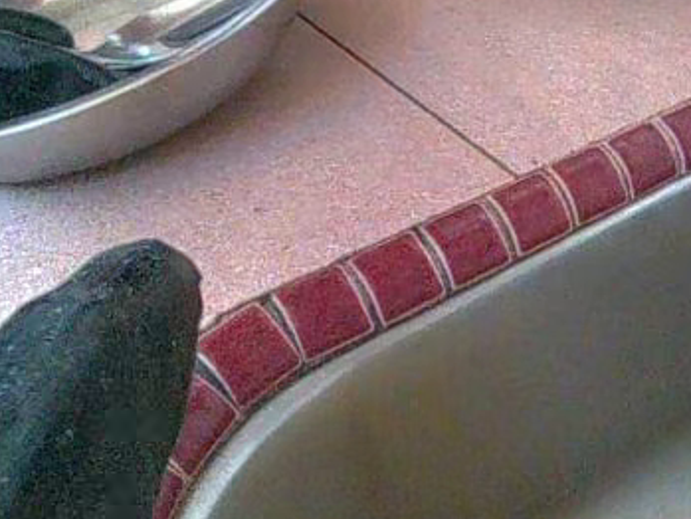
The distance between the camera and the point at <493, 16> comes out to 28.2 cm.
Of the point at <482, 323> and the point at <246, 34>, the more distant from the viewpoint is the point at <246, 34>.
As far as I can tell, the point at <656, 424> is 27.4 cm from the camera.
